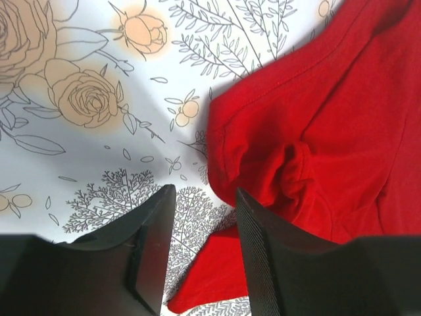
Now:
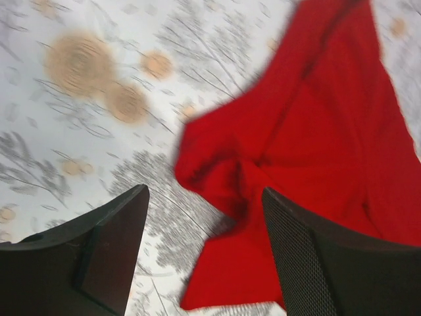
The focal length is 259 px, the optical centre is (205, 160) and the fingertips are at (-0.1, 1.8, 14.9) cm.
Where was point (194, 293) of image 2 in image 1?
[187, 293]
